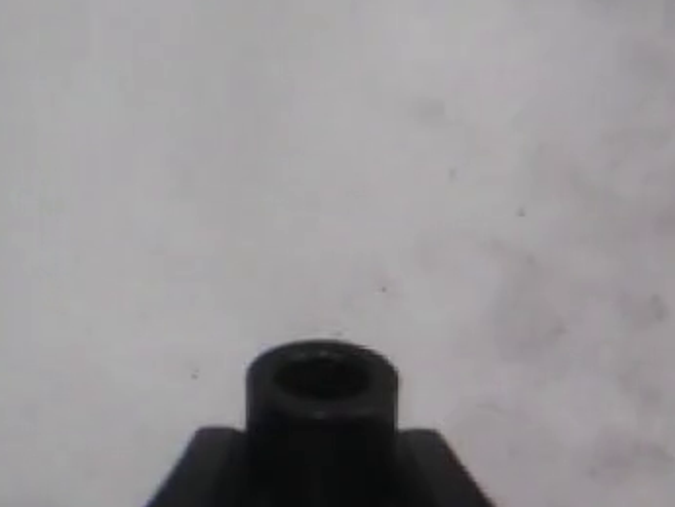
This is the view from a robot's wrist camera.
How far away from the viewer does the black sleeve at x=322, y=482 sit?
10.5 cm
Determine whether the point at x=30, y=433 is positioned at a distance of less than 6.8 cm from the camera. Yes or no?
no
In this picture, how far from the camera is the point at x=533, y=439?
17.9 cm
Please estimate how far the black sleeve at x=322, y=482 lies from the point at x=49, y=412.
7.7 cm
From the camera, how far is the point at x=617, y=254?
18.7 cm
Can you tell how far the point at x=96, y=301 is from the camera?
16.9 cm
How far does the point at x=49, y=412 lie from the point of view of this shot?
16.5 cm
